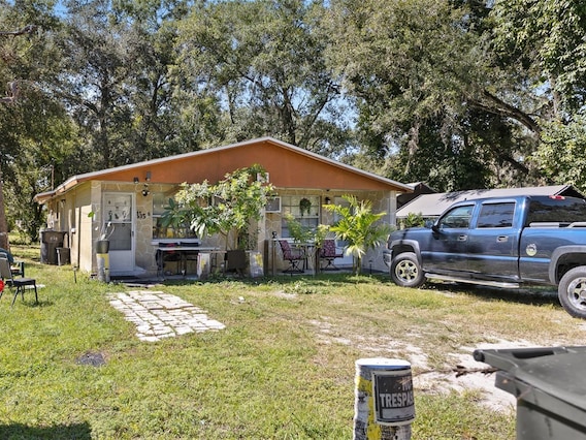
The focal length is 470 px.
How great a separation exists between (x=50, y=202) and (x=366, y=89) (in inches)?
601

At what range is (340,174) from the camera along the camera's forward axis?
1370cm

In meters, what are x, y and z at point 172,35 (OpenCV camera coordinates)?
(-6.60, -10.12, 25.59)

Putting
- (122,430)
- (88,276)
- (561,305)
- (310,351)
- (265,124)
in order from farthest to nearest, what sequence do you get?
(265,124)
(88,276)
(561,305)
(310,351)
(122,430)

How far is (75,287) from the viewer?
9.53 metres

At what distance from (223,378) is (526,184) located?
80.1 feet

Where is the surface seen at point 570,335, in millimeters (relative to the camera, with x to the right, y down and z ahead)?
(3657, 1519, 6124)

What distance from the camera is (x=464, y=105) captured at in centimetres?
1892

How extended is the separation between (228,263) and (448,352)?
734cm

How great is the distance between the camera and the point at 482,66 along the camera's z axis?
1845cm

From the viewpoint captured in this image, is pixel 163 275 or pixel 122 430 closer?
pixel 122 430

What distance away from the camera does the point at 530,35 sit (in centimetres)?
1679

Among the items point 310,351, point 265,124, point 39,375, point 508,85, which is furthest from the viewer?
point 265,124

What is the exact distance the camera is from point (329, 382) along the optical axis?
428 centimetres

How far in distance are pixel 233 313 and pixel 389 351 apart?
111 inches

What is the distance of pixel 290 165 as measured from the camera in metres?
13.1

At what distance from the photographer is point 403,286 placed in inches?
412

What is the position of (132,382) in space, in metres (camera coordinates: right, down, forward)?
(-1.45, 1.47, 4.20)

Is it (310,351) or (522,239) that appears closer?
(310,351)

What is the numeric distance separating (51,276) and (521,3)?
17584 mm

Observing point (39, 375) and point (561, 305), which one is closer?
point (39, 375)

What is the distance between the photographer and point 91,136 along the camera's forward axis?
78.1ft

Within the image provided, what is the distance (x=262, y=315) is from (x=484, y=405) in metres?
3.93
